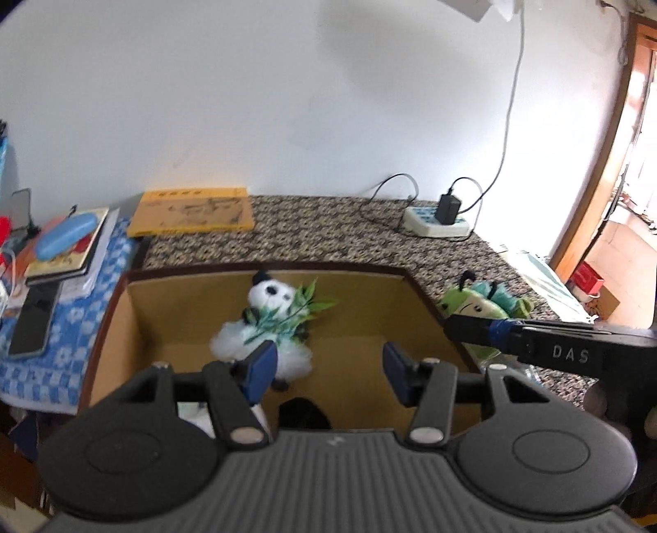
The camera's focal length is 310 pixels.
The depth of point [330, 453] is 5.4 centimeters.
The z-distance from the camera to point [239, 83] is 54.1 centimeters.
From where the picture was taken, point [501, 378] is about 8.3 centimeters away.
